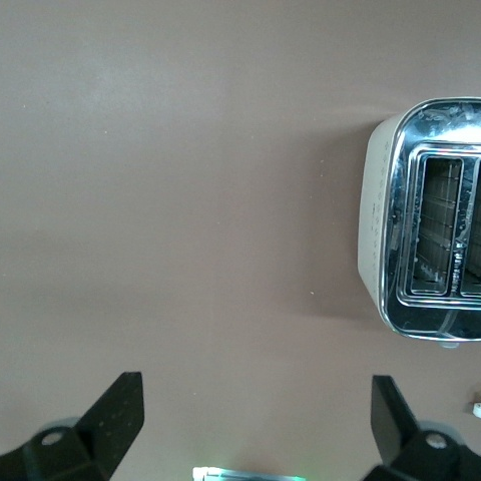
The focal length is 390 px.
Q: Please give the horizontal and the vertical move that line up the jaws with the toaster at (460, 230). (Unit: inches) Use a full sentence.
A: In the plane normal to the approach direction, the tool must move to align with the toaster at (460, 230) by 7.5 inches to the right and 1.7 inches up.
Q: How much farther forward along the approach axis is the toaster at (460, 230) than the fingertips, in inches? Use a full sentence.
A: The along-axis distance from the fingertips to the toaster at (460, 230) works out to 9.3 inches.
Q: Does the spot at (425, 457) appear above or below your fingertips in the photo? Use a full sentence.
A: The spot at (425, 457) appears below the fingertips in the photo.
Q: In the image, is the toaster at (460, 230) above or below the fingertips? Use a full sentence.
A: In the image, the toaster at (460, 230) is above the fingertips.
